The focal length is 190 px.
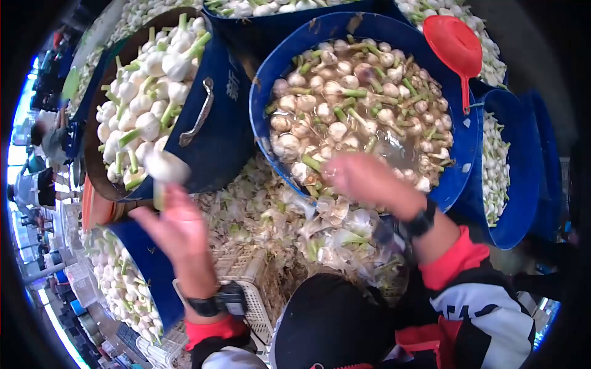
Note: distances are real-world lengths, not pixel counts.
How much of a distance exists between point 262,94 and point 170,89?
0.218m

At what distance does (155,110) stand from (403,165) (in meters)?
0.617

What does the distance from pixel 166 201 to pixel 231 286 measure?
15.7 centimetres

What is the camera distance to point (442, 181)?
0.425 m

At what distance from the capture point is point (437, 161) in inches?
17.13

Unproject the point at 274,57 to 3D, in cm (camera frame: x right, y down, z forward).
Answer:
(-4.9, -30.5, 36.7)

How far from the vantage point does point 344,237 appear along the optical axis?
0.352 meters

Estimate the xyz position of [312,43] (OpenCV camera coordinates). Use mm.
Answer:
(50, -407, 420)

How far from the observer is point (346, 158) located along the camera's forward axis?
256mm

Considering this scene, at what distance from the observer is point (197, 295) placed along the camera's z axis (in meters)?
0.211

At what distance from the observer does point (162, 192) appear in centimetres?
22.6

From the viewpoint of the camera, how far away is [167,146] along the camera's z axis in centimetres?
27.5

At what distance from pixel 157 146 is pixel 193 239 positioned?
0.675 feet

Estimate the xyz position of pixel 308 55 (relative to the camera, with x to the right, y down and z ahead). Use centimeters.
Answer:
(3.6, -36.4, 42.7)

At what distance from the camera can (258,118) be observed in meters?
0.426

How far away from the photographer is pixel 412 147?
439 millimetres
